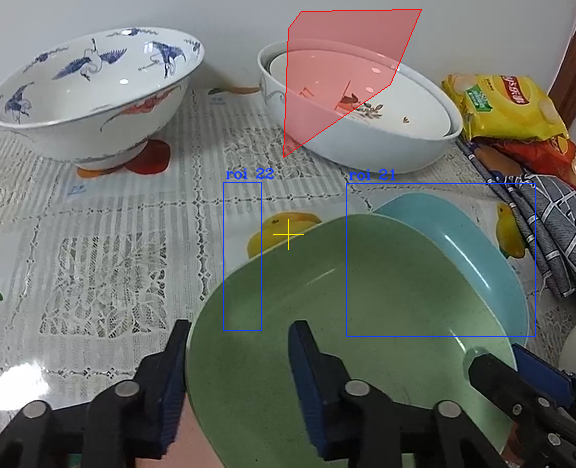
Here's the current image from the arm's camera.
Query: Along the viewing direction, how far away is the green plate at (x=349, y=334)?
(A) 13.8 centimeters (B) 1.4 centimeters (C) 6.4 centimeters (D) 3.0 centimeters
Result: A
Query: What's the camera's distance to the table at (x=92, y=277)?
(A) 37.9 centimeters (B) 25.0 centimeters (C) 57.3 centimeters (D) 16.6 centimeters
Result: D
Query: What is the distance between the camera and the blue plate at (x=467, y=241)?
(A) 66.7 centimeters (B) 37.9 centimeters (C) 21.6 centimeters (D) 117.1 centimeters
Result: C
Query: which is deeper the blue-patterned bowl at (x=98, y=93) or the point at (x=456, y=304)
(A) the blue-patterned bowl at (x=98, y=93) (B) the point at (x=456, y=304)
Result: A
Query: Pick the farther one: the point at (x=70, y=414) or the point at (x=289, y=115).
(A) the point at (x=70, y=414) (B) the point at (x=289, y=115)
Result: B
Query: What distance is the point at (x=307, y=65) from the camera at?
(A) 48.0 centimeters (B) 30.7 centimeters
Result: B
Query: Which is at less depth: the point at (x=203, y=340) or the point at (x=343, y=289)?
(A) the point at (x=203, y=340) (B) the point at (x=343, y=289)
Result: A
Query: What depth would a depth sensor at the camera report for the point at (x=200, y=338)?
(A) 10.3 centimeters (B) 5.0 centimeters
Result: A
